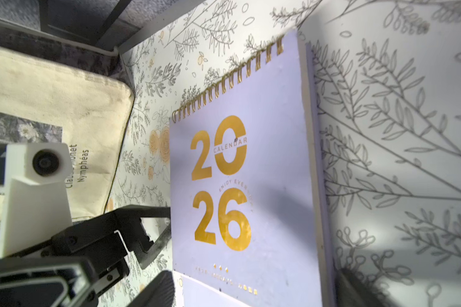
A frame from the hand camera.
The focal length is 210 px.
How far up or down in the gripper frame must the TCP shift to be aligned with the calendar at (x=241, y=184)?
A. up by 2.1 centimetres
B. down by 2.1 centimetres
A. up by 2.1 centimetres
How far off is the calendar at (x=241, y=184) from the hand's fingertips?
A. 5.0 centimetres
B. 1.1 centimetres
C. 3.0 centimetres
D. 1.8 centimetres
A. 5.0 centimetres
